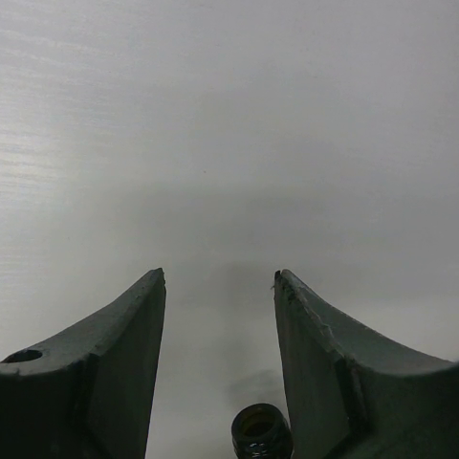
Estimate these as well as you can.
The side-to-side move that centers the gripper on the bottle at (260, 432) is 0.020 m to the right.
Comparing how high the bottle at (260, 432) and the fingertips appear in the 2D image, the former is lower.
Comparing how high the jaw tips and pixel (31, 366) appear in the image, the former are higher.
